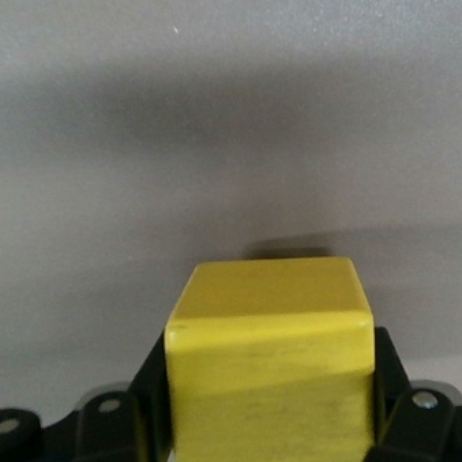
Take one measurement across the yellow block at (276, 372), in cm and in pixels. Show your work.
Physical size ≈ 4.8 cm
Edges: (169, 376), (372, 370)
Size in pixels = √((372 - 169)² + (376 - 370)²) = 203 px
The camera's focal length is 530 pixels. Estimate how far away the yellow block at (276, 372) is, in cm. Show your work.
Depth = focal length × physical size / size in pixels = 530 × 4.8 / 203 = 12.5 cm
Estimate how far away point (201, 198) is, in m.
0.178
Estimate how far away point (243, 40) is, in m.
0.167
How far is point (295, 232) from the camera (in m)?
0.181
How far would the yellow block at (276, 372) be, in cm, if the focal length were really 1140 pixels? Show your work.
Depth = focal length × physical size / size in pixels = 1140 × 4.8 / 203 = 27.0 cm
